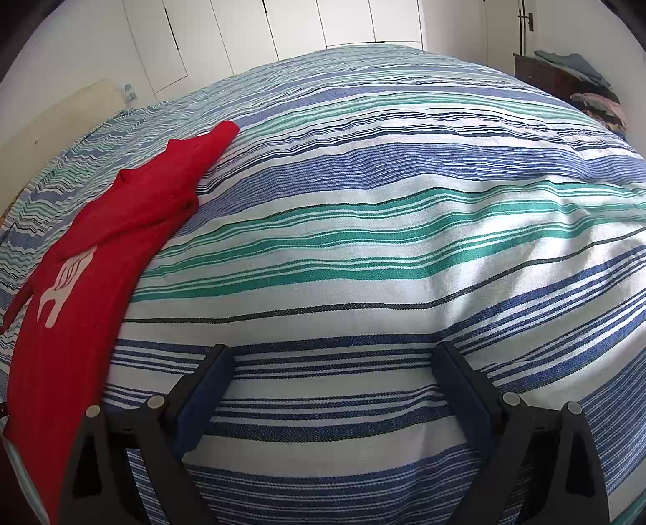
1. For this image, is the surface at column 198, row 313 less than 3 inches away from the camera? (Y/N)
N
2. For this image, is the surface at column 261, row 101 less than 28 inches away from the camera? (Y/N)
Y
3. For this image, is the surface at column 278, row 167 less than 5 inches away from the camera? (Y/N)
N
